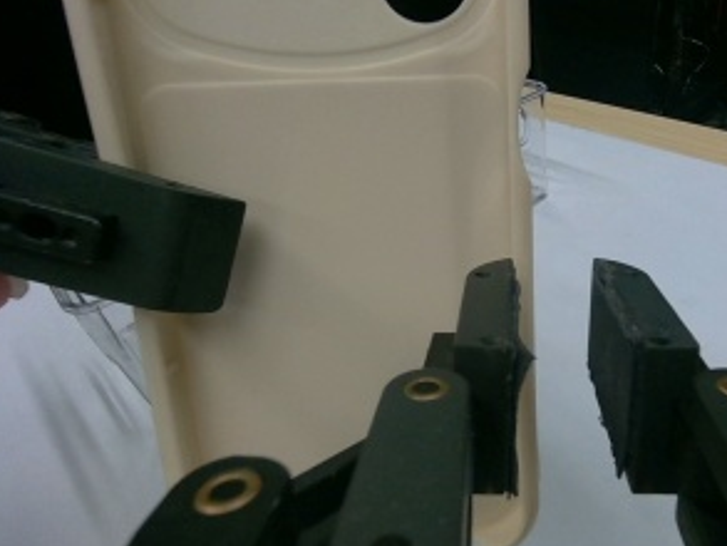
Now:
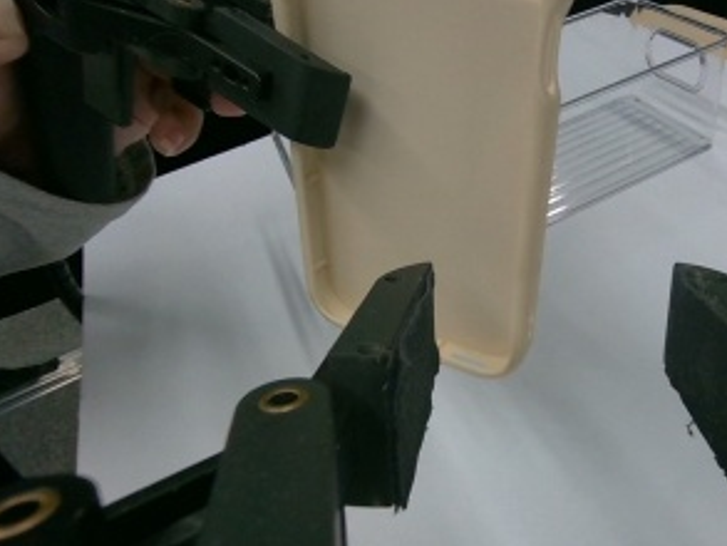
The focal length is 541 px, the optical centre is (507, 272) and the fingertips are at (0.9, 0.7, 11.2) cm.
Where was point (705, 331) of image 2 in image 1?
[608, 324]
